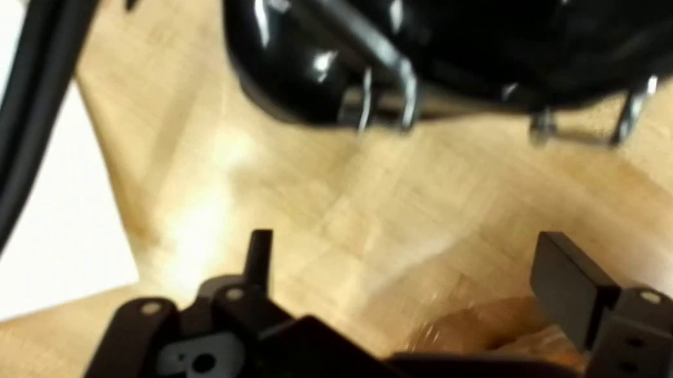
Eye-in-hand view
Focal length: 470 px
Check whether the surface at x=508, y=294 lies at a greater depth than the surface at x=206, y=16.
Yes.
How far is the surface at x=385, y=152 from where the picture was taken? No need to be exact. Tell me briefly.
0.27 m, roughly.
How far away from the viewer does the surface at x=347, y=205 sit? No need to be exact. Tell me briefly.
Its depth is about 0.28 m.
